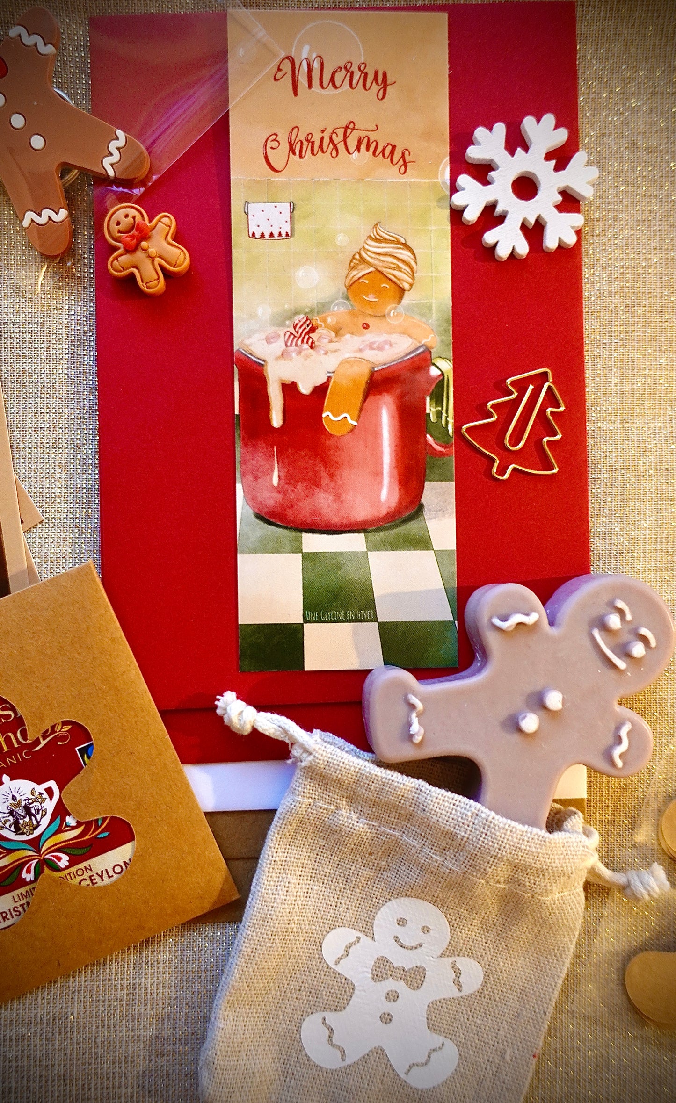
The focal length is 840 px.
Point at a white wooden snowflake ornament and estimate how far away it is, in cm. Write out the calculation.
Pixel: (536, 173)
Opposite edges: (522, 257), (525, 118)
Span in the image = √((525 - 522)² + (257 - 118)²) = 139 px
Actual span ≈ 3.3 cm
Distance from the camera = focal length · actual span / span in the image = 840 · 3.3 / 139 = 19.9 cm
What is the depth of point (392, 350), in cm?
20.1
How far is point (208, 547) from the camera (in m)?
0.201
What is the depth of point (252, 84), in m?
0.199
